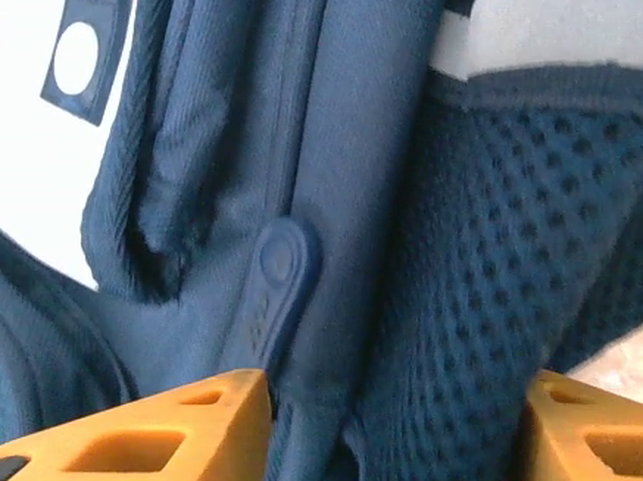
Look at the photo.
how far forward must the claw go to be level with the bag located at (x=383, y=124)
14 millimetres
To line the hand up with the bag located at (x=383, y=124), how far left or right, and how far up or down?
Left: 1 millimetre and up: 41 millimetres
